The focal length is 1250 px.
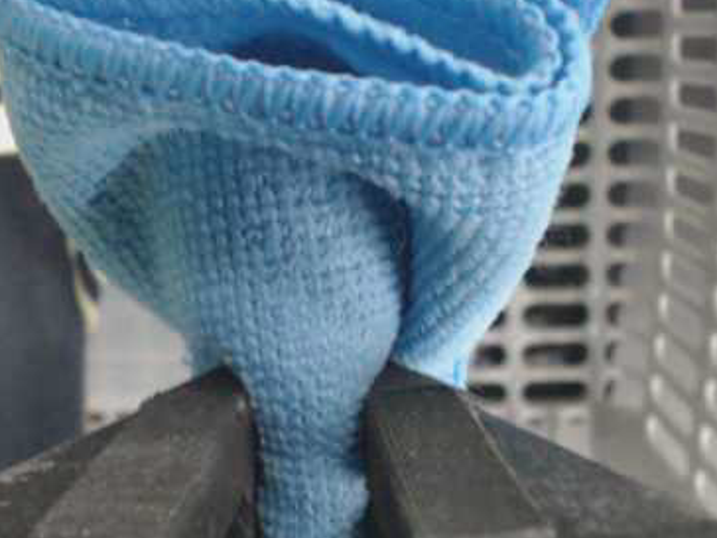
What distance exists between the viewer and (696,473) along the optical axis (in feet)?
1.238

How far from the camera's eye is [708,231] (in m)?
0.370

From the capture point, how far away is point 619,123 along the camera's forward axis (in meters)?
0.417

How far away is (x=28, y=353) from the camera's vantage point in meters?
0.373

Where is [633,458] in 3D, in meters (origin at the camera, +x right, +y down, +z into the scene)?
(0.092, 0.063, 0.419)

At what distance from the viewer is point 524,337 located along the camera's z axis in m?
0.428

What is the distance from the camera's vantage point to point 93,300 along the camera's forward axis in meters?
0.378

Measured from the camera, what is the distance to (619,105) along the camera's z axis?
1.366 ft

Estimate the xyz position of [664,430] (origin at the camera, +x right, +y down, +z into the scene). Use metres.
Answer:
(0.100, 0.053, 0.409)

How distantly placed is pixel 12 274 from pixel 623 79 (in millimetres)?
204

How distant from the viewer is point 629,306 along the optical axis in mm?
426

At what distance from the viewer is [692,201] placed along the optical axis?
38.2 centimetres

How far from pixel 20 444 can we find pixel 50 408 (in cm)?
1.5

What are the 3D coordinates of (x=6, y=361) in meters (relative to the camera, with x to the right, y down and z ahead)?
(-0.105, 0.028, 0.372)
